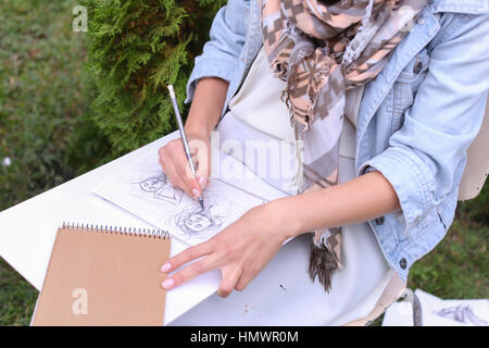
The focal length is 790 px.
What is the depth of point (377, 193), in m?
0.962
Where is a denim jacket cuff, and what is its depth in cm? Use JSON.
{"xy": [403, 181], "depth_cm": 95.4}
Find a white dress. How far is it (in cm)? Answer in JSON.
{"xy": [292, 261], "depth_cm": 105.6}
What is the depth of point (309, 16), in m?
1.000
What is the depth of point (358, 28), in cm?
97.5
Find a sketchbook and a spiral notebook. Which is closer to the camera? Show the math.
Sketchbook: pixel (175, 203), depth: about 103.3 cm
Spiral notebook: pixel (104, 277), depth: about 90.6 cm
Compare the depths: 90.6 < 103.3
Answer: spiral notebook
